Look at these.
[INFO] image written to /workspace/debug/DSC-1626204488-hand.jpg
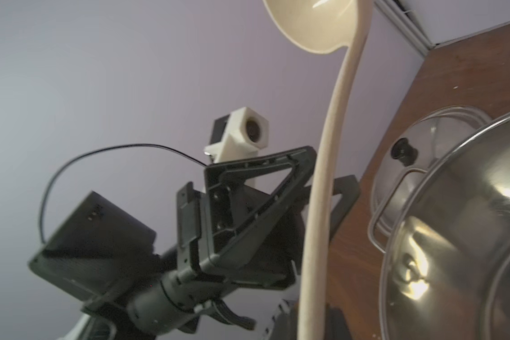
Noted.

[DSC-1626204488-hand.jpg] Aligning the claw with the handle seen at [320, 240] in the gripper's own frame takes 0.004 m right and 0.025 m up.
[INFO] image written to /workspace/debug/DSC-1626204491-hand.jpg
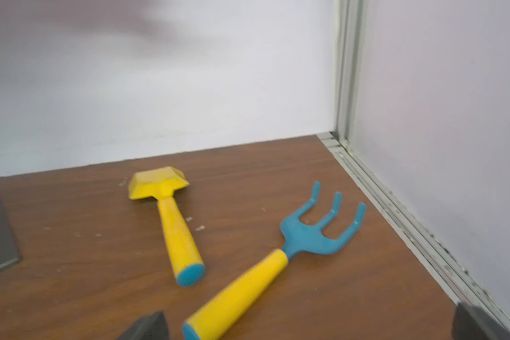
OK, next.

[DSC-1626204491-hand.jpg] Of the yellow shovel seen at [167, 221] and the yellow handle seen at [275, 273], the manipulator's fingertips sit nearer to the yellow handle.
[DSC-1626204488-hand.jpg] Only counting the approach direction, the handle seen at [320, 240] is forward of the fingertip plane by 0.011 m.
